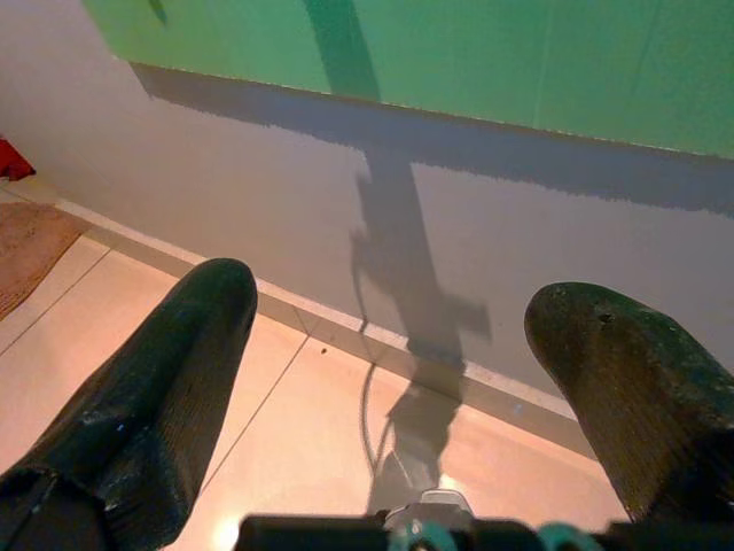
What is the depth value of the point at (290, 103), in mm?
The point at (290, 103) sits about 385 millimetres away.
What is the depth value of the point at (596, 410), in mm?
The point at (596, 410) sits about 81 millimetres away.
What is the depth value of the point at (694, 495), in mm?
The point at (694, 495) sits about 60 millimetres away.
